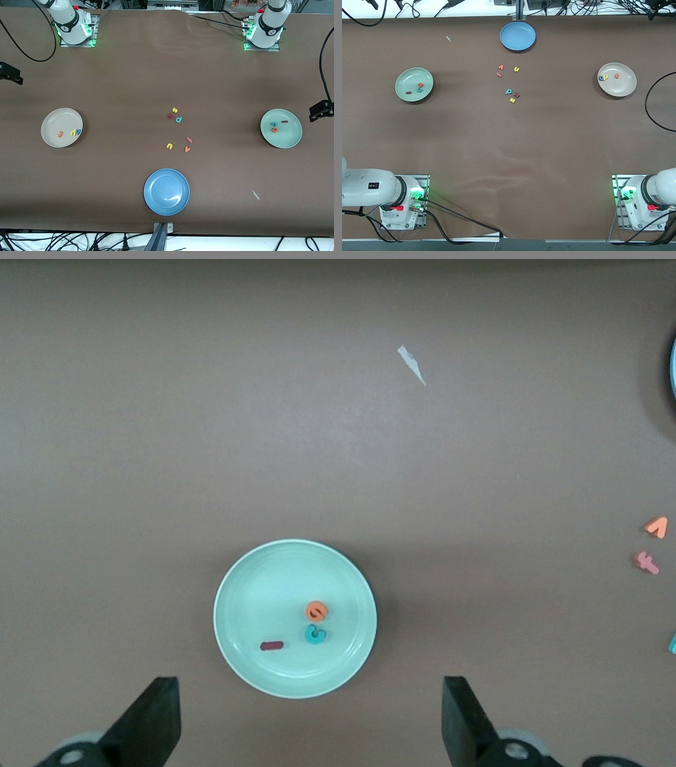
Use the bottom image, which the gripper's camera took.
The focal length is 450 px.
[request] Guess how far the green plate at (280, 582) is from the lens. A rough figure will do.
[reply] about 22 in
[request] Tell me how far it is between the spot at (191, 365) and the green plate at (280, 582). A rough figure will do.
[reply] about 11 in
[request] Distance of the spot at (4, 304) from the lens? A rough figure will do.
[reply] about 21 in
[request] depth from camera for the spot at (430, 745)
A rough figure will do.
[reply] about 22 in
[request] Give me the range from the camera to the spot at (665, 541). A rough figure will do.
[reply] about 21 in
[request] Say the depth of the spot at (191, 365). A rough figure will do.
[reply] about 21 in
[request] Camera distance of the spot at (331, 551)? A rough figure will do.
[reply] about 21 in
